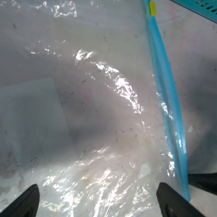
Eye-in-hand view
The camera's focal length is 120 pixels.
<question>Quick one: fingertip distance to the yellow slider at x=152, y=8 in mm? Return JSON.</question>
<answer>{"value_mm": 203}</answer>
